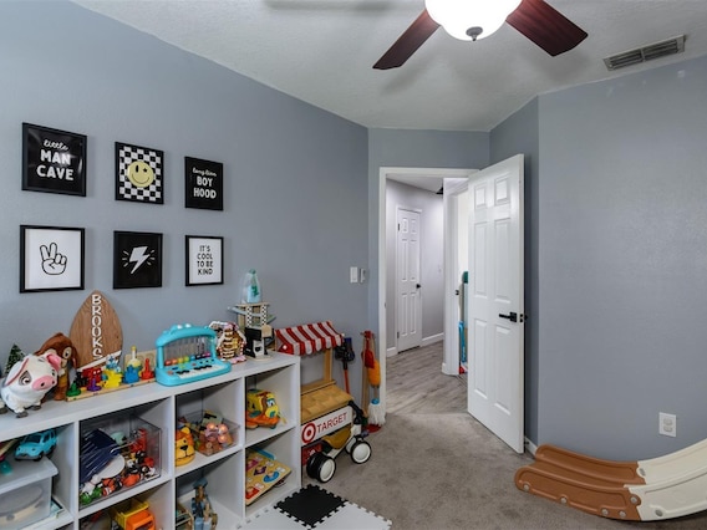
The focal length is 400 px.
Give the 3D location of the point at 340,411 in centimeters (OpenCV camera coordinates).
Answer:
(-9, 96, 263)

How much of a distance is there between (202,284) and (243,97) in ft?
3.77

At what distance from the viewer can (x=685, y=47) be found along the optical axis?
2.09 metres

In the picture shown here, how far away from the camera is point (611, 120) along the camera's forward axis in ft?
8.01

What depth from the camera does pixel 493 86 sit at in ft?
8.40

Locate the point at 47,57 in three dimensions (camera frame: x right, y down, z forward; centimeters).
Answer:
(-129, -87, 170)

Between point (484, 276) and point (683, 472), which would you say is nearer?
point (683, 472)

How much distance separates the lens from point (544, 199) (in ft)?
8.77

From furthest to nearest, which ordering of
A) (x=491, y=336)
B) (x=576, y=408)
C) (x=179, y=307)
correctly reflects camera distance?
(x=491, y=336) → (x=576, y=408) → (x=179, y=307)

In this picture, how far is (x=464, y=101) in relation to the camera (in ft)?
9.15

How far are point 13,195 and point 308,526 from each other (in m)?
1.99

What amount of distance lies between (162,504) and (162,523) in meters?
0.08

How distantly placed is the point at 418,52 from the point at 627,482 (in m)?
2.53

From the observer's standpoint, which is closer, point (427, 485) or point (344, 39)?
point (344, 39)

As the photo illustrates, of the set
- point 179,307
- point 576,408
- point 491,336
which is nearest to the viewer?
point 179,307

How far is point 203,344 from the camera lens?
2.13m

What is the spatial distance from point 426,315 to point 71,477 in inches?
208

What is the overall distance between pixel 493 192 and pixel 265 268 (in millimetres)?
1787

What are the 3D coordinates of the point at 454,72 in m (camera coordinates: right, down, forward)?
(0.60, -1.14, 2.37)

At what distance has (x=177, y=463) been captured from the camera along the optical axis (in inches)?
71.3

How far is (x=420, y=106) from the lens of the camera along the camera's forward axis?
113 inches

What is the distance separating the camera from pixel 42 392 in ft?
4.67
